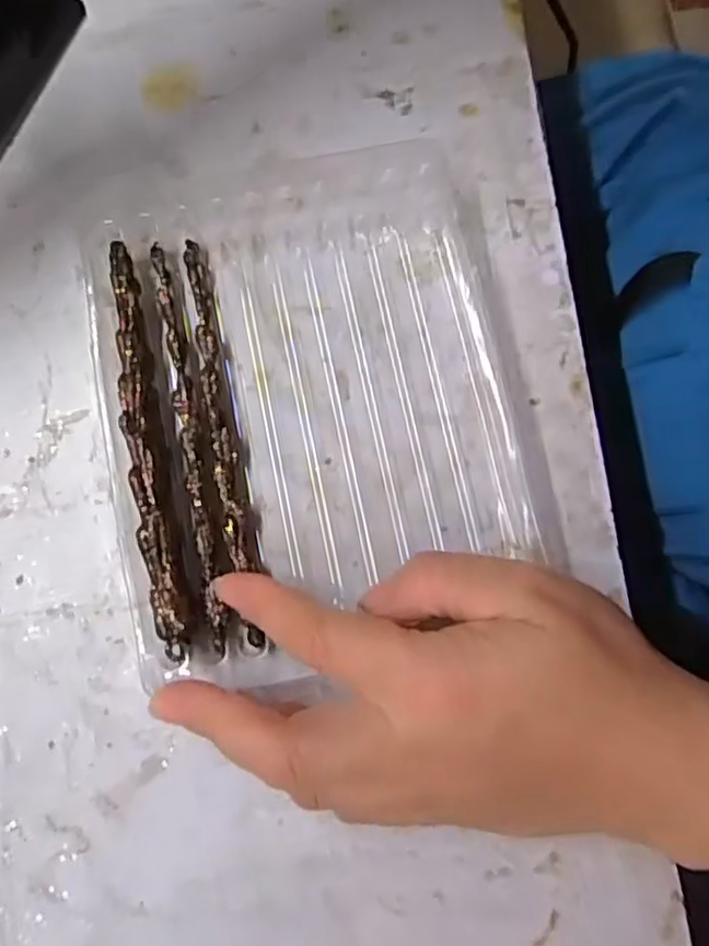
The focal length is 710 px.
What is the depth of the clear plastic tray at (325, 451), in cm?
26.4
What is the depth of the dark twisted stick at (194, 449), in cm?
25.6
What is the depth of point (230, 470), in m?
0.257
